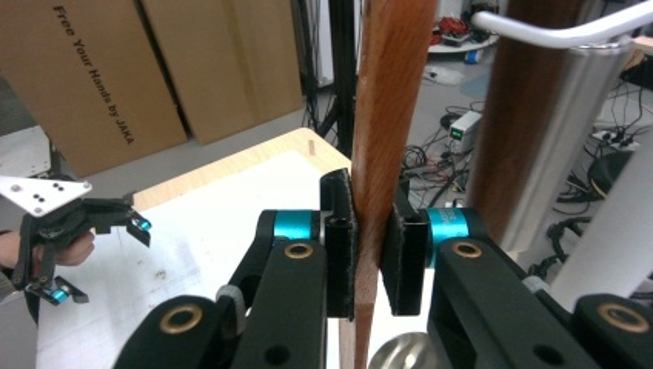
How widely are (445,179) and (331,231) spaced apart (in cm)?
169.9

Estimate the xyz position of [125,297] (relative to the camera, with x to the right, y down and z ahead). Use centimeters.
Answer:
(-30.4, 17.2, 50.2)

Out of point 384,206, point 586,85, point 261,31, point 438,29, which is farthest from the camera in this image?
point 438,29

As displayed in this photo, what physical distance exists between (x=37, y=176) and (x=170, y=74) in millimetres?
909

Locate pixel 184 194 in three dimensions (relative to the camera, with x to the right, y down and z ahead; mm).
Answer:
(-292, 22, 682)

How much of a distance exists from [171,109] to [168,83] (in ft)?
0.505

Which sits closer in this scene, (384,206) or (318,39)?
(384,206)

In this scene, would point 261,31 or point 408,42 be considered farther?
point 261,31

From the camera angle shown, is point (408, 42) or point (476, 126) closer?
point (408, 42)

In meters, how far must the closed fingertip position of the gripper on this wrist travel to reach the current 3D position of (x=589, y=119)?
0.088

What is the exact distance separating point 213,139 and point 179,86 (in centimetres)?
37.7

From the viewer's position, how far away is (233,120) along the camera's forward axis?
210.7 cm

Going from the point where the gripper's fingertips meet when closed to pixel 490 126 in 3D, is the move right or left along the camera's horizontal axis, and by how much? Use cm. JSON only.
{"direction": "right", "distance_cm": 5.3}

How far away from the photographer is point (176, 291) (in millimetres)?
504

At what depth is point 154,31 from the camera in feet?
5.407

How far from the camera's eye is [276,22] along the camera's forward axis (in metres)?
1.935

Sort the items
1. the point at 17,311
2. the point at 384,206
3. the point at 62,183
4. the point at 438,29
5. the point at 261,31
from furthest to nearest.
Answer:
the point at 438,29 > the point at 261,31 > the point at 17,311 > the point at 62,183 > the point at 384,206

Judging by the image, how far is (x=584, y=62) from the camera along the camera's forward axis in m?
0.104

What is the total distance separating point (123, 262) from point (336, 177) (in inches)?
22.77

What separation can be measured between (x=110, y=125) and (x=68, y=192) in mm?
1701

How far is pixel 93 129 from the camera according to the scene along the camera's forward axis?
5.790 feet

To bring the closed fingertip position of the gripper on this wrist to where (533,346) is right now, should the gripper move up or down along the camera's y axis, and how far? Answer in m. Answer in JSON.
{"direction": "down", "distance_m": 0.017}

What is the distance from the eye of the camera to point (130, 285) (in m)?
0.519

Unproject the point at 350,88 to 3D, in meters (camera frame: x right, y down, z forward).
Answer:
(0.109, -0.443, 1.554)

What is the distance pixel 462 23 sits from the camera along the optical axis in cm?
270.2

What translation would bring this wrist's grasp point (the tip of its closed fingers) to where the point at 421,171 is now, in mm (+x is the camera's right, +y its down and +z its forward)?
(480, -70, 1624)

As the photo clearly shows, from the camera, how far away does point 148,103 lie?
1861 millimetres
